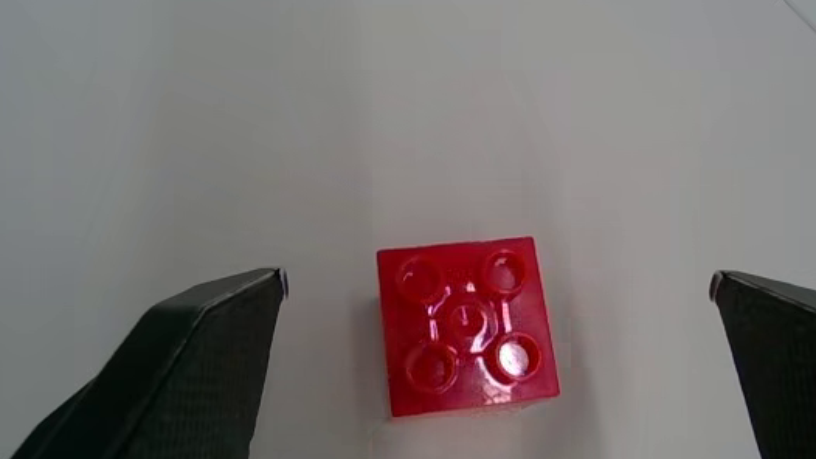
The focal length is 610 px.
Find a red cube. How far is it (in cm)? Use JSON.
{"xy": [466, 329], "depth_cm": 10.8}
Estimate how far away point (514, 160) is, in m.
0.15
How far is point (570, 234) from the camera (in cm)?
14.5
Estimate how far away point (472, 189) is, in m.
0.15
